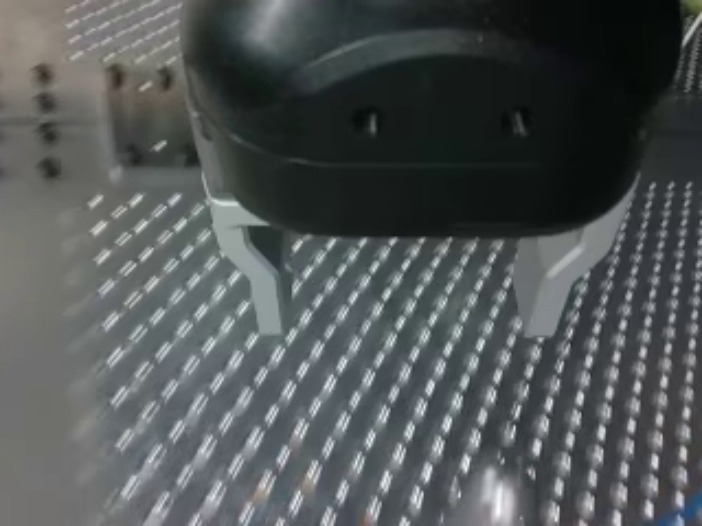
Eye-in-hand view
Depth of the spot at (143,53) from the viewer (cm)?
about 46.3 cm
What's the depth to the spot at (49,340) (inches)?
about 11.4 in
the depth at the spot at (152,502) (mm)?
about 250 mm
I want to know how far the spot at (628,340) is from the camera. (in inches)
about 15.1 in
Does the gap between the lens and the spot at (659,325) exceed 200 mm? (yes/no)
yes
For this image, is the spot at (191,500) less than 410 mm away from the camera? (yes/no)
yes
